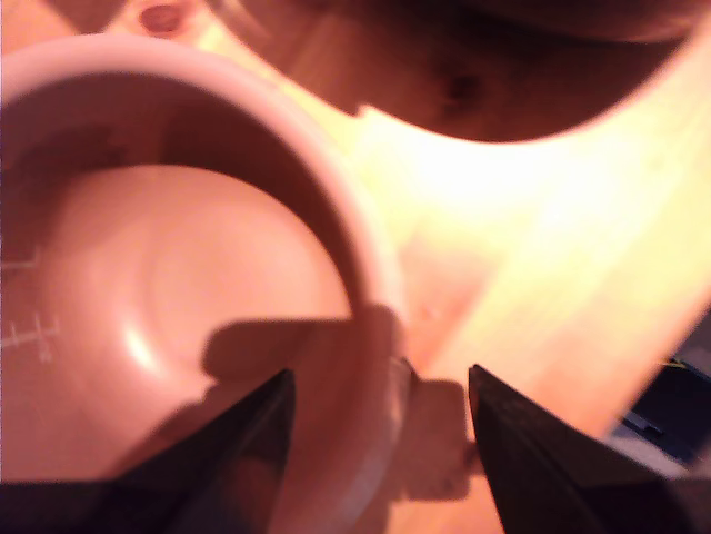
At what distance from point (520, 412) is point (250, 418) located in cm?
5.5

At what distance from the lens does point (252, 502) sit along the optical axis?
3.93 inches

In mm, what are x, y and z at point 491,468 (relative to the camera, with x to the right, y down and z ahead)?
(29, 45, 112)

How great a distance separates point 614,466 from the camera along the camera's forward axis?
0.081 m

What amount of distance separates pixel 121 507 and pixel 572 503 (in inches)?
2.50

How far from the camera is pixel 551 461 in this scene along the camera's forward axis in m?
0.084

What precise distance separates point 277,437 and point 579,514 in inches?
2.51

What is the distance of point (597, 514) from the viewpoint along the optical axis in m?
0.071

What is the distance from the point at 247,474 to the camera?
9.7 cm

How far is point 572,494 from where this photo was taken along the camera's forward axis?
0.253ft

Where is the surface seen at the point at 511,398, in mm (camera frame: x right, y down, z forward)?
(33, 29, 109)

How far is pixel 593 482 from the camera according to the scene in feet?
0.250

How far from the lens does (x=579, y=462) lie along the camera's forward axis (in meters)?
0.083

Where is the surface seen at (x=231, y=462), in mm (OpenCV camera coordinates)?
(-23, 35, 90)

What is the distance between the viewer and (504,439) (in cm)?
10.3
